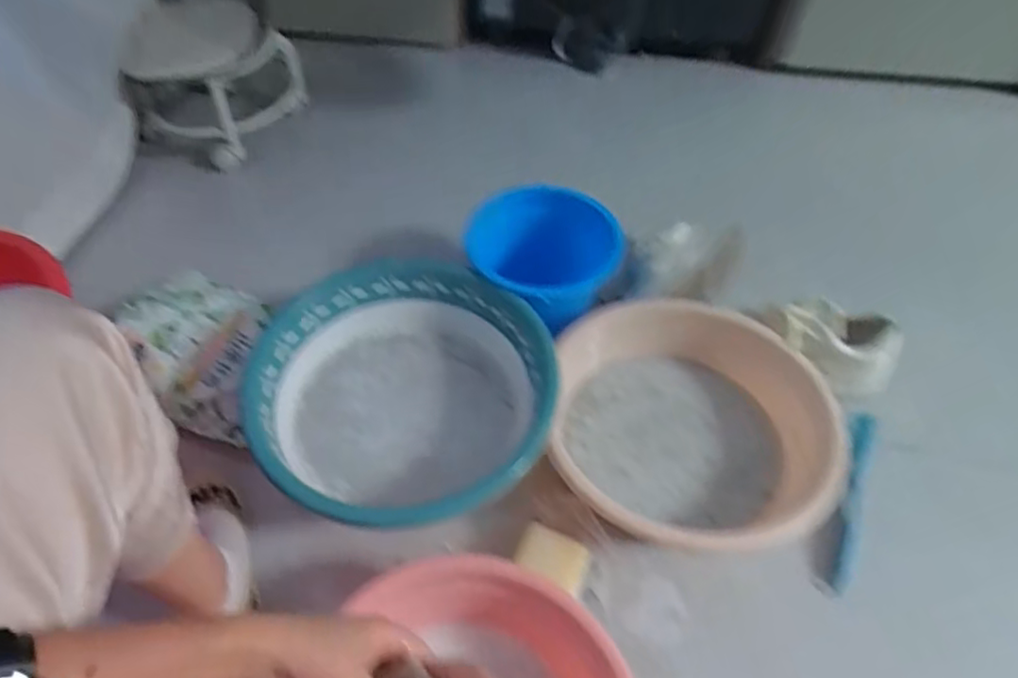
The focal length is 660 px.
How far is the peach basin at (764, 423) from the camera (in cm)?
78.3
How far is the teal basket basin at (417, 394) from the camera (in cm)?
80.7
